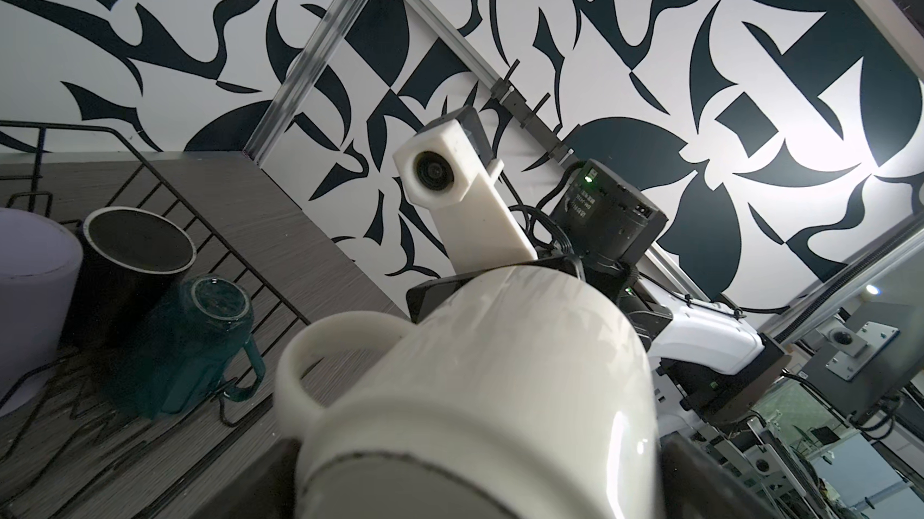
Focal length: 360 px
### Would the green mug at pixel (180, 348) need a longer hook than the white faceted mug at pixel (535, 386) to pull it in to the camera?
Yes

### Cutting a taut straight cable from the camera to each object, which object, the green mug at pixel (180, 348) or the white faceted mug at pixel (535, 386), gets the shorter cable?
The white faceted mug

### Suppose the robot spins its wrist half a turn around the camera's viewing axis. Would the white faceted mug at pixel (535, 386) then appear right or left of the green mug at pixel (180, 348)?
Left

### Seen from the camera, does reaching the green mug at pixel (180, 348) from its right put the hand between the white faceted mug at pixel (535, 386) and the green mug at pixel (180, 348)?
Yes

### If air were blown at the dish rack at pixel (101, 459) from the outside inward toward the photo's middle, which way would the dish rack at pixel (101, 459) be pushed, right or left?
Right

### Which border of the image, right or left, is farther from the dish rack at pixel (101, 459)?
Right

